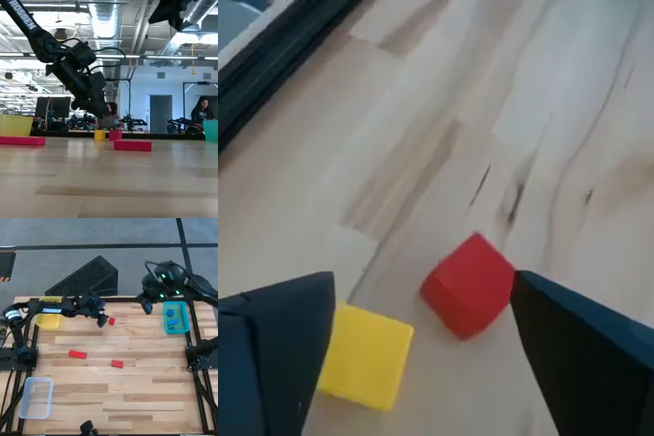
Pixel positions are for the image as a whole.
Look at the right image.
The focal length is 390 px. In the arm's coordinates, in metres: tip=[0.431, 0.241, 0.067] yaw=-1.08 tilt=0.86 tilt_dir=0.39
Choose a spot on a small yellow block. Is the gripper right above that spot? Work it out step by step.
Small yellow block: pixel (364, 356)
Spot straight below the gripper: (406, 319)
Error right in the image ≈ -0.015 m
Error up in the image ≈ -0.013 m
Image right, in the arm's axes = (cos(yaw), sin(yaw)) = (cos(-1.08), sin(-1.08)) = (0.471, -0.882)
Image up, in the arm's axes = (-sin(yaw), cos(yaw)) = (0.882, 0.471)
Move = error right × image right + error up × image up = -0.015 × (0.471, -0.882) + (-0.013) × (0.882, 0.471) = (-0.019, 0.007) m
New position = tip + move = (0.431, 0.241) + (-0.019, 0.007) = (0.412, 0.248) m
Length of the move = √((-0.019)² + 0.007²) = 0.02025 m
Lined up (within 0.02 m)? 0.02025 ≥ 0.02, so no
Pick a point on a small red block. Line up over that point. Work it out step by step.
Small red block: pixel (468, 285)
Spot straight below the gripper: (406, 319)
Error right in the image ≈ 0.026 m
Error up in the image ≈ 0.017 m
Image right, in the arm's axes = (cos(yaw), sin(yaw)) = (cos(-1.08), sin(-1.08)) = (0.471, -0.882)
Image up, in the arm's axes = (-sin(yaw), cos(yaw)) = (0.882, 0.471)
Move = error right × image right + error up × image up = 0.026 × (0.471, -0.882) + 0.017 × (0.882, 0.471) = (0.027, -0.015) m
New position = tip + move = (0.431, 0.241) + (0.027, -0.015) = (0.458, 0.226) m
Length of the move = √(0.027² + (-0.015)²) = 0.031 m
Lined up before moving (within 0.02 m)? 0.031 ≥ 0.02, so no
